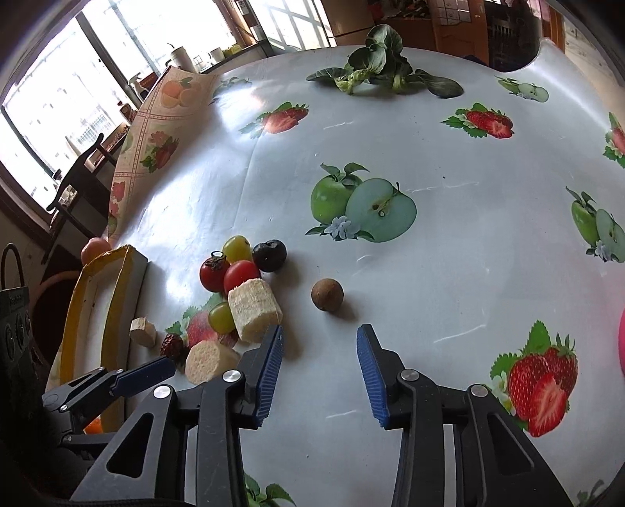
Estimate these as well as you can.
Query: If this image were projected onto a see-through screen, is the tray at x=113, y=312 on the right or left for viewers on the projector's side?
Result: Left.
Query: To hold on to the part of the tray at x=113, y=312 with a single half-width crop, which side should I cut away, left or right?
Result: Right.
